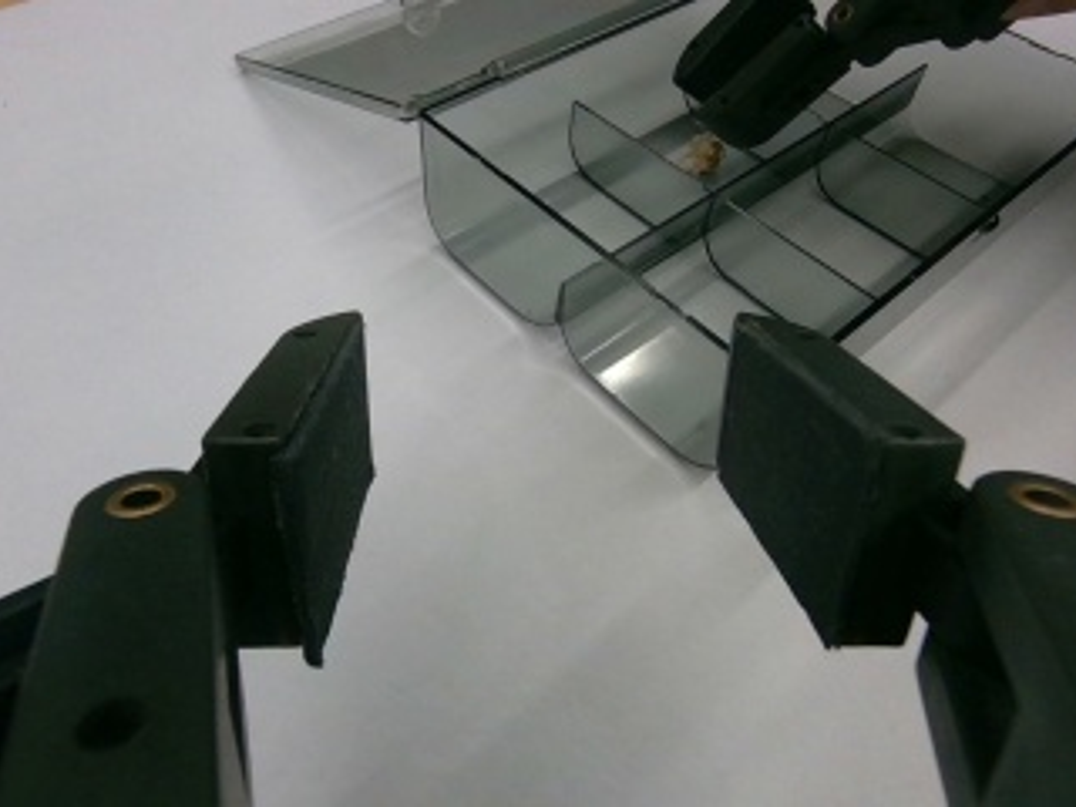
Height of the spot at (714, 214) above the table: 2.2 centimetres
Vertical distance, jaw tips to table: 7.7 centimetres
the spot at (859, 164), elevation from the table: 1.9 centimetres
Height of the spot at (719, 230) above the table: 1.8 centimetres
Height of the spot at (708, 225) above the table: 1.8 centimetres
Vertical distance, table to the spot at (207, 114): 0.0 centimetres
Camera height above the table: 16.1 centimetres
